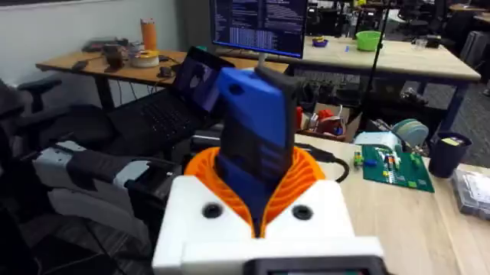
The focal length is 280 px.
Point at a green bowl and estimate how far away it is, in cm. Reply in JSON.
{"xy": [368, 37], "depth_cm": 263.6}
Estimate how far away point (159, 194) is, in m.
0.37
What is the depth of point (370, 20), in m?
2.89
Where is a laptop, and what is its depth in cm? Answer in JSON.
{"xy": [161, 118], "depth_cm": 98.5}
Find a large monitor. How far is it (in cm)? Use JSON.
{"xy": [257, 25], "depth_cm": 158.9}
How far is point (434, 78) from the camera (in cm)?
213.3
